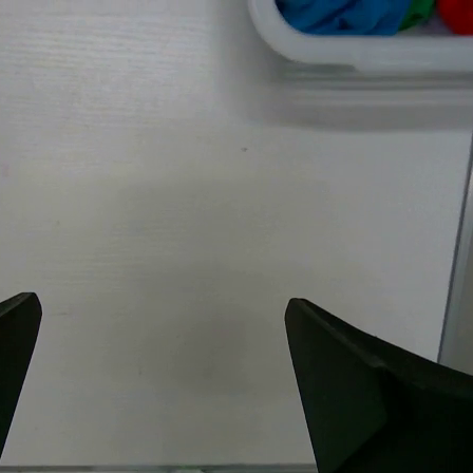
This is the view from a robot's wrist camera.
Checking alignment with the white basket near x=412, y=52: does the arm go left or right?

right

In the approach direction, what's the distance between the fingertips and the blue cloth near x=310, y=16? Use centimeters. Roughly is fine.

22 centimeters

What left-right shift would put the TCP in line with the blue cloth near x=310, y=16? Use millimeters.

right: 94 millimeters

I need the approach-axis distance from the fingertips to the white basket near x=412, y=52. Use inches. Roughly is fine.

6 inches

